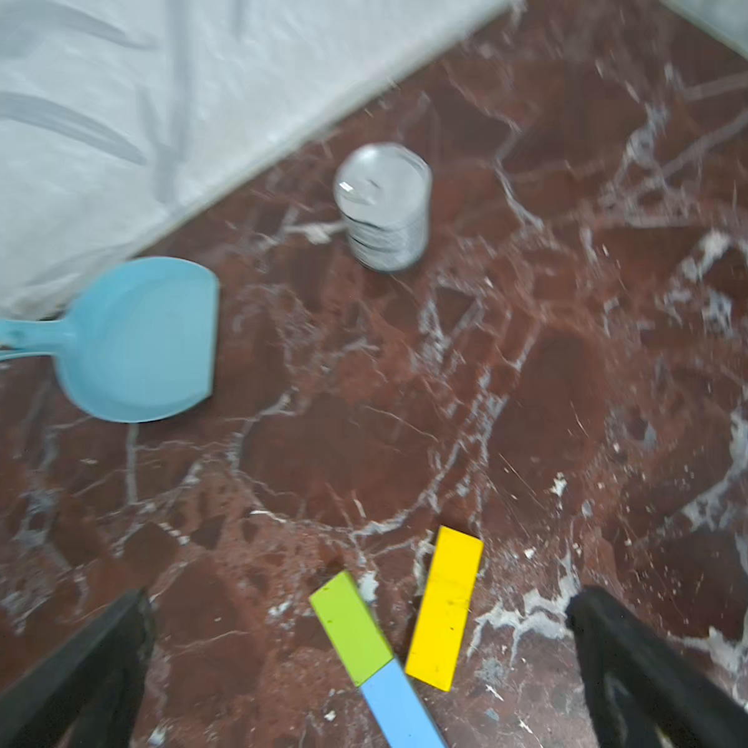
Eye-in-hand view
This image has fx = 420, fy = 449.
### What's the remaining forward stroke to the light blue dustpan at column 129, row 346?
Options: 0.475 metres | 0.293 metres
0.293 metres

### What's the remaining forward stroke to the blue block at column 395, row 710?
Options: 0.085 metres | 0.033 metres | 0.053 metres
0.085 metres

### What's the remaining forward stroke to the lime green block at column 362, row 647?
Options: 0.110 metres | 0.075 metres
0.110 metres

